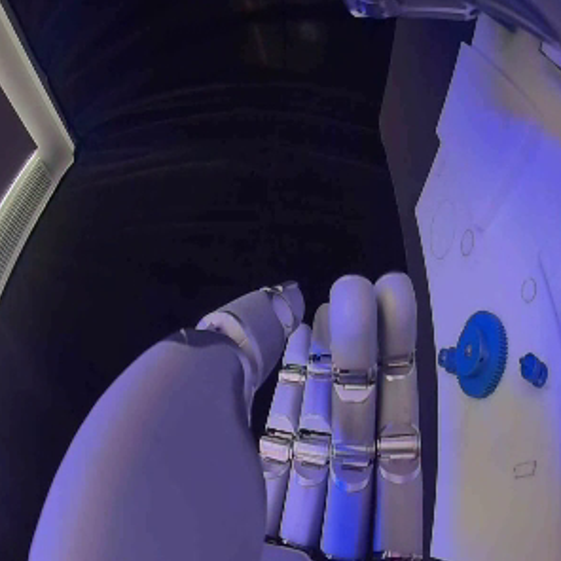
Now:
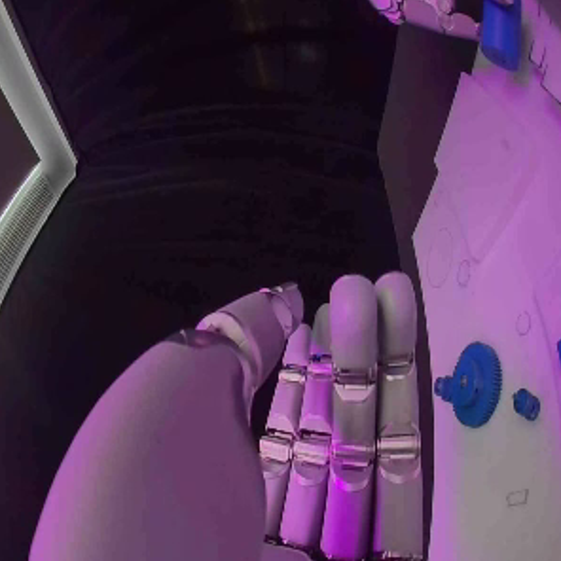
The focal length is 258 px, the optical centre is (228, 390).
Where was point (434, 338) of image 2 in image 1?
[438, 311]
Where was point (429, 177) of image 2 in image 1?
[431, 149]
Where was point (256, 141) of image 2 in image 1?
[256, 119]
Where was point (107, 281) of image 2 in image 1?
[107, 264]
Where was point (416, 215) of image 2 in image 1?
[418, 188]
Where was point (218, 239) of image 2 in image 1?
[219, 218]
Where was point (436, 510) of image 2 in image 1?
[441, 485]
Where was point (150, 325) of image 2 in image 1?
[151, 305]
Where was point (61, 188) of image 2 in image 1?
[59, 174]
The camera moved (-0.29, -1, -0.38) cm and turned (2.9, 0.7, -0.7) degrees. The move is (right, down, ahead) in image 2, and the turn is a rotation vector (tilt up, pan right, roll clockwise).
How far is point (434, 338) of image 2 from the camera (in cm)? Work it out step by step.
Same point in image 1: (438, 311)
Lens distortion: too large to triangulate
Estimated depth ≈ 25.8 cm
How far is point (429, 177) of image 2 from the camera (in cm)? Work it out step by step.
Same point in image 1: (431, 149)
Lens distortion: too large to triangulate
Estimated depth ≈ 25.1 cm
